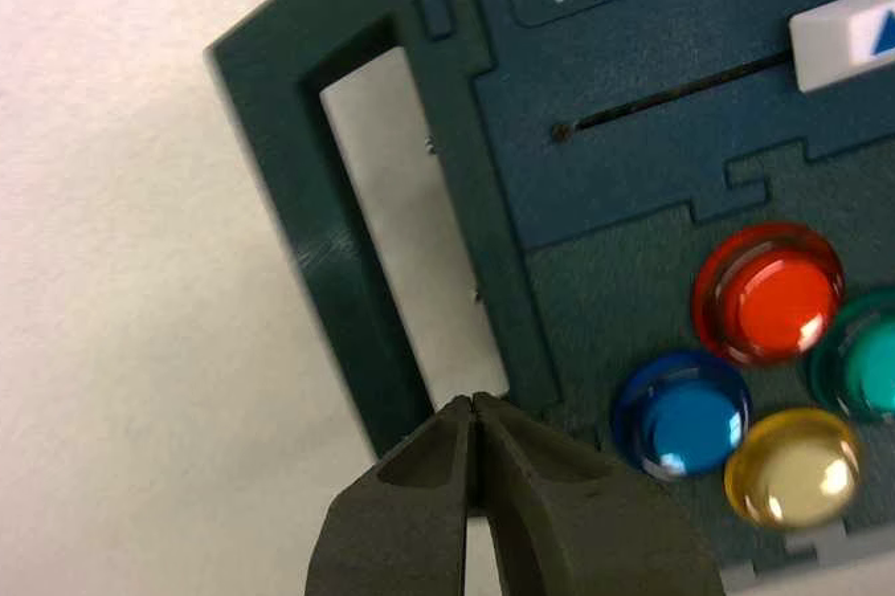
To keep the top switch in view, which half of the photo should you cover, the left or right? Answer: left
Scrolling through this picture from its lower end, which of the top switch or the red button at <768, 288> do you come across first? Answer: the red button
